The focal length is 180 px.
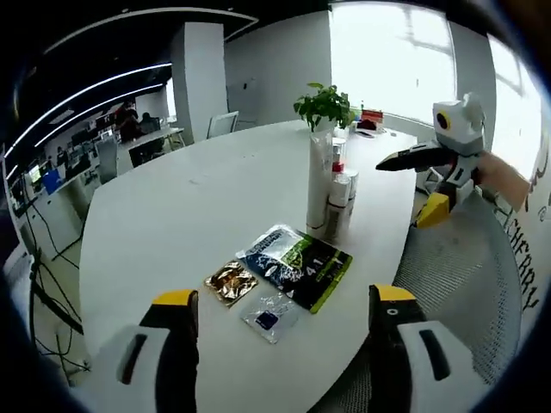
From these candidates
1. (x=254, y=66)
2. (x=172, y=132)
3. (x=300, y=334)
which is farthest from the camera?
(x=254, y=66)

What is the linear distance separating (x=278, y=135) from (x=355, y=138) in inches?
18.96

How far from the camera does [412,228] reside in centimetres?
31.9

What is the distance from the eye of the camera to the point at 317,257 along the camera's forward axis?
28.2 centimetres

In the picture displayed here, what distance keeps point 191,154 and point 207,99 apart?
7.296 feet

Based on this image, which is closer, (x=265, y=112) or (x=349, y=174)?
(x=349, y=174)

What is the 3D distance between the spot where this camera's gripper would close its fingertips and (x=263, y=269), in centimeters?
15.3

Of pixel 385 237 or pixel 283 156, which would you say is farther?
pixel 283 156

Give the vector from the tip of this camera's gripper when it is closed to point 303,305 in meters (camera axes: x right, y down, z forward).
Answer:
(0.035, 0.082, 0.092)

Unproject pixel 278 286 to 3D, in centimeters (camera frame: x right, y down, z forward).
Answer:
(-0.1, 11.5, 24.3)

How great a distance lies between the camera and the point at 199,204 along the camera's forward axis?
435mm

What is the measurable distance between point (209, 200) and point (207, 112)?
106.80 inches

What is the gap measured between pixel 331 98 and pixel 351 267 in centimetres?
100.3

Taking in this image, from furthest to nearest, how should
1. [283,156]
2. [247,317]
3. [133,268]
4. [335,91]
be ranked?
1. [335,91]
2. [283,156]
3. [133,268]
4. [247,317]

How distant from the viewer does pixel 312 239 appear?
1.036 feet

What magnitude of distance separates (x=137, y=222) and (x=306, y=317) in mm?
459

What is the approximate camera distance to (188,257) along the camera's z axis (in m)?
0.29

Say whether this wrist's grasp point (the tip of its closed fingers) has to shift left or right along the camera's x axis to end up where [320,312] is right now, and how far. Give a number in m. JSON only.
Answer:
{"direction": "right", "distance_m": 0.057}

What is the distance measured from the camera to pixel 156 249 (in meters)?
0.30

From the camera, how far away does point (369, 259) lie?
0.892ft

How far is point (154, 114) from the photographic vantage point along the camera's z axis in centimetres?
433.8

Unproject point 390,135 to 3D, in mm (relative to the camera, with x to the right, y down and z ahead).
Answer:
(927, -589, 1233)

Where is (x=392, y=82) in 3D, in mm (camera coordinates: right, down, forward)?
(1447, -1590, 1588)

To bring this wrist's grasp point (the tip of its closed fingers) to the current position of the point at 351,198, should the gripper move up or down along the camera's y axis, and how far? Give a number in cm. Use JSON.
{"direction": "up", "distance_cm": 6.3}

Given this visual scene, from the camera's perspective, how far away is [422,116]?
1.55m

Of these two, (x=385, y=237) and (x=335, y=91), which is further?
(x=335, y=91)

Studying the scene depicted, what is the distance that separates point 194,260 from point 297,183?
336mm
